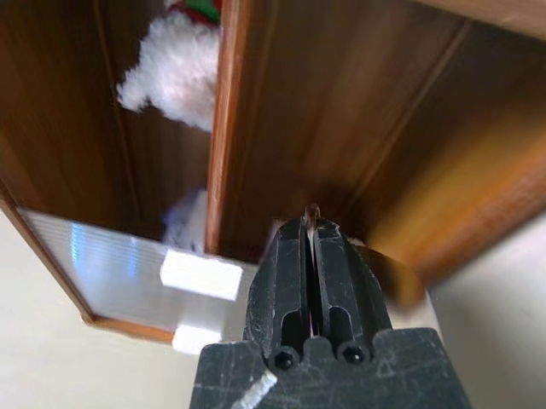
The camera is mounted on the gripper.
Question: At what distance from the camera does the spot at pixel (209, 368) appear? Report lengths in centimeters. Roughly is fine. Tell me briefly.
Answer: Looks like 6 cm.

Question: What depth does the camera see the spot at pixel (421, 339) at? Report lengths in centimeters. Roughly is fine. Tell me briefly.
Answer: 6 cm.

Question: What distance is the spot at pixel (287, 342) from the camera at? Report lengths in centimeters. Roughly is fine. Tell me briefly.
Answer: The depth is 7 cm.

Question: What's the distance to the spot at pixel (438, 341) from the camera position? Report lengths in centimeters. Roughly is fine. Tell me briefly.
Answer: Close to 6 cm.

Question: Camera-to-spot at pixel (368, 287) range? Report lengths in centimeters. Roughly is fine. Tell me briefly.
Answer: Estimated at 8 cm.

